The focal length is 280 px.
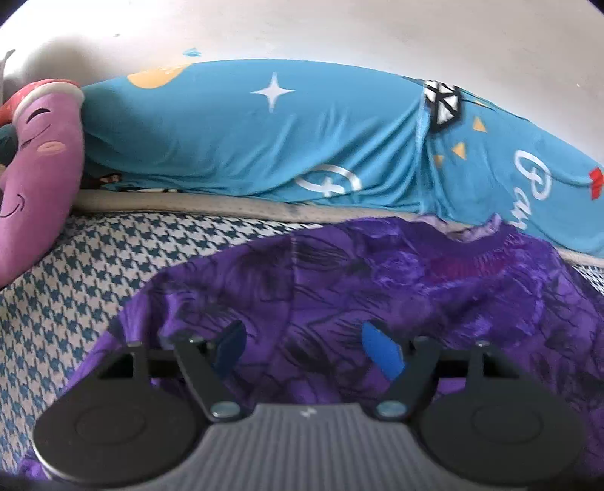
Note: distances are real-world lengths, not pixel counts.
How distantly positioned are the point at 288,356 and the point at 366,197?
0.22 meters

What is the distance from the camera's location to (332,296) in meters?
0.22

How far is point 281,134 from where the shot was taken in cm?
30.3

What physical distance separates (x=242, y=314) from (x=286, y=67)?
0.917 feet

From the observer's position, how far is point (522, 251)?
26.9 centimetres

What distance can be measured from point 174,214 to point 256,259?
0.15 m

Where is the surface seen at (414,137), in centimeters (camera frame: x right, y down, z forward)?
(12.2, -14.1, 28.8)

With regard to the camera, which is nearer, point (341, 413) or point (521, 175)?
point (341, 413)

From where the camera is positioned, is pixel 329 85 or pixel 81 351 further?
pixel 329 85

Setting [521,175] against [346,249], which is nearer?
[346,249]

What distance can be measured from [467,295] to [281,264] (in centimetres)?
17.7

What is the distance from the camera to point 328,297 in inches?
8.66

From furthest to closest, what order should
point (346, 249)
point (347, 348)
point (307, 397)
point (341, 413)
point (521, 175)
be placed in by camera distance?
point (521, 175) > point (346, 249) > point (347, 348) > point (307, 397) > point (341, 413)

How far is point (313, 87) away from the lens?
280 millimetres

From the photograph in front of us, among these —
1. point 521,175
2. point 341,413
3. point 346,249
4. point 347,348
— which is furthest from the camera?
point 521,175

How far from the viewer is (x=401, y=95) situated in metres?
0.27

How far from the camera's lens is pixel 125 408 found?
0.180 feet

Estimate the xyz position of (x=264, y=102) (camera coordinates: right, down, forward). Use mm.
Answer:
(-52, -182, 288)

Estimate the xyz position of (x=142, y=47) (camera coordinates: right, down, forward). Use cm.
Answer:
(-26.9, -34.3, 29.8)

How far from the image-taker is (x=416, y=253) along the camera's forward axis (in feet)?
0.86

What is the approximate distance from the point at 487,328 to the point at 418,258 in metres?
0.10

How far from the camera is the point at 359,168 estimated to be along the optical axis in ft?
1.03

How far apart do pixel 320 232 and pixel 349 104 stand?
0.16 meters
